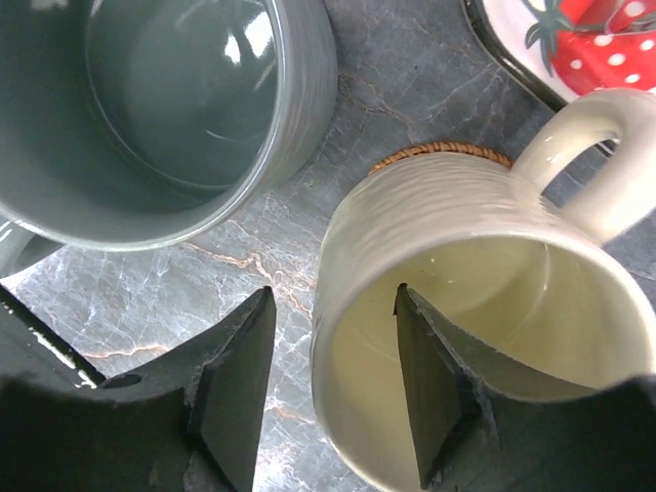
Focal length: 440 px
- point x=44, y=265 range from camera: 0.218 metres
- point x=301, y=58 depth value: 0.103 metres
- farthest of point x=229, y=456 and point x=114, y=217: point x=114, y=217
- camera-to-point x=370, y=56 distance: 0.174 metres
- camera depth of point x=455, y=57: 0.172 metres
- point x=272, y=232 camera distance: 0.204 metres
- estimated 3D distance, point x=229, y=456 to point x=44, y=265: 0.180 metres
